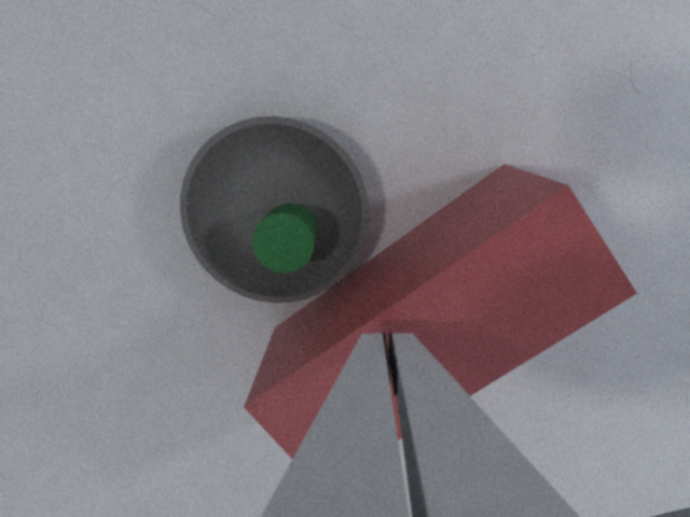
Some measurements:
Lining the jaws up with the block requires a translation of 2.3 cm right and 1.2 cm up.
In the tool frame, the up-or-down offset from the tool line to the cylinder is 1.9 cm up.
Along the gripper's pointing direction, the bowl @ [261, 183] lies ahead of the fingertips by 7.8 cm.
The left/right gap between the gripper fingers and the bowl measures 5.3 cm left.
